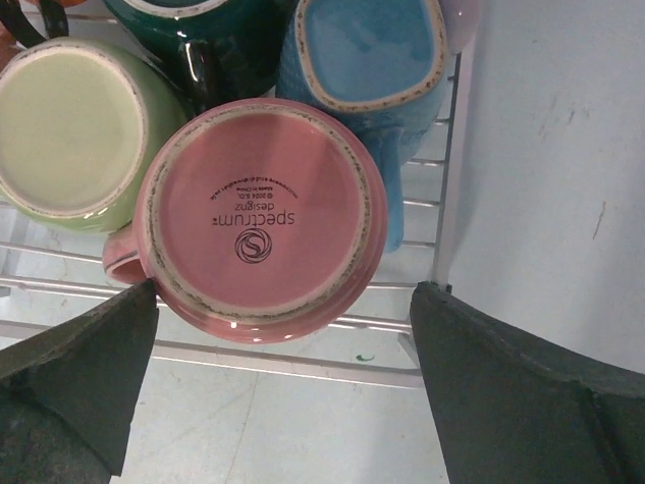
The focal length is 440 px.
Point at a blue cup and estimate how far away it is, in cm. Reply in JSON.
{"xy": [364, 53], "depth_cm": 15.4}
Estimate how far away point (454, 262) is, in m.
0.296
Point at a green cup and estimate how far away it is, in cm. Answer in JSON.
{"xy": [85, 112], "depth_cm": 17.8}
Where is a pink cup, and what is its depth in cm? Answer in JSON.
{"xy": [256, 233], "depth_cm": 12.9}
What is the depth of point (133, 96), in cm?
17.5
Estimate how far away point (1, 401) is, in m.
0.067
